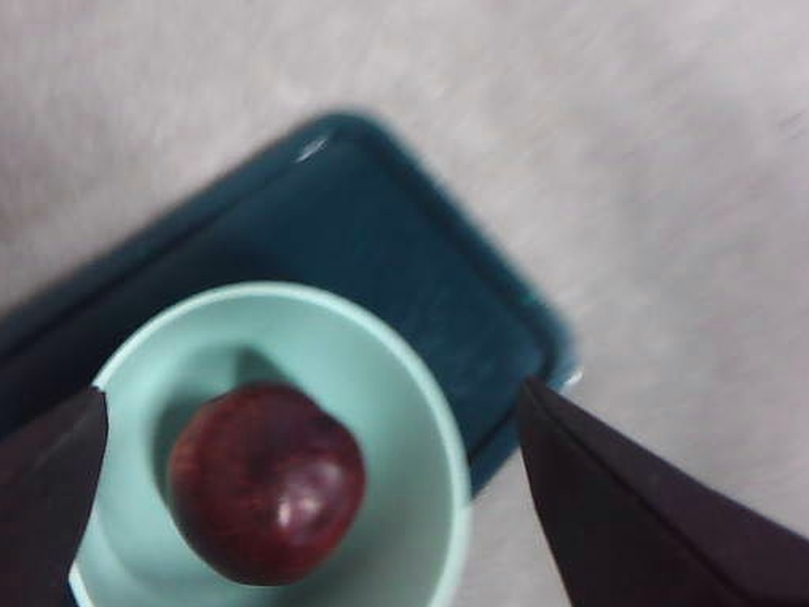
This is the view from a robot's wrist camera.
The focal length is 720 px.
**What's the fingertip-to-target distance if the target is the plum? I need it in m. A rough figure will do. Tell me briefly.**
Around 0.11m to the plum.

